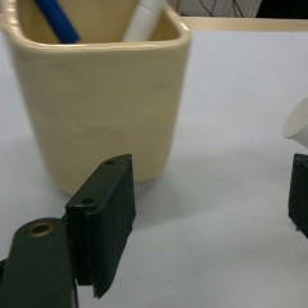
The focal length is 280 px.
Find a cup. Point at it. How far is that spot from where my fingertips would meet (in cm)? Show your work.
Where the fingertips would meet: at (213, 172), depth ~ 11.4 cm
Cup: at (96, 96), depth ~ 13.1 cm
Forward = object depth - fingertip depth = 13.1 - 11.4 = 1.7 cm
Right of the fingertips ~ -5.3 cm
Down from the fingertips ~ -3.5 cm
Distance = sqrt(forward**2 + right**2 + down**2) = sqrt(1.7**2 + (-5.3)**2 + (-3.5)**2) = 6.6 cm
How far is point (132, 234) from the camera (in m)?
0.183
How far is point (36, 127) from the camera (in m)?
0.142
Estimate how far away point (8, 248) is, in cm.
16.2
